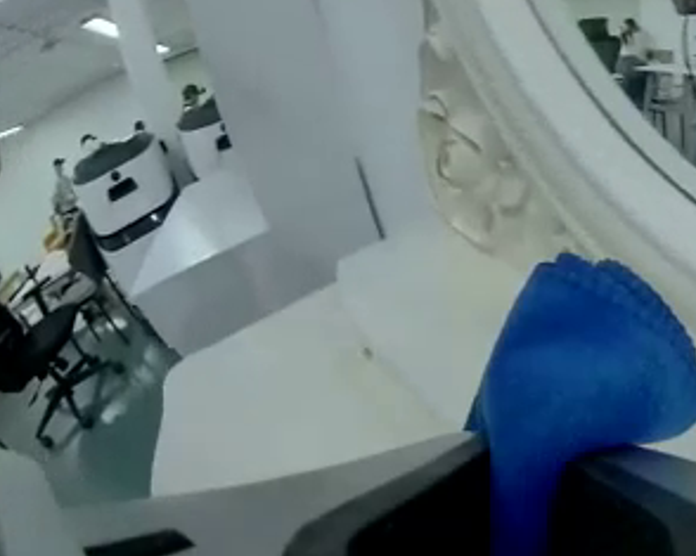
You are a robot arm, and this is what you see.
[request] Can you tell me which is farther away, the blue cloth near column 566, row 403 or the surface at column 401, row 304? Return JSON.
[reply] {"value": "surface at column 401, row 304"}
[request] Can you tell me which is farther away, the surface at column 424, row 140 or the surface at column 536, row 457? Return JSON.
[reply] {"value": "surface at column 424, row 140"}
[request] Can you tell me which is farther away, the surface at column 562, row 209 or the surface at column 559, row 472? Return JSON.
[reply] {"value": "surface at column 562, row 209"}
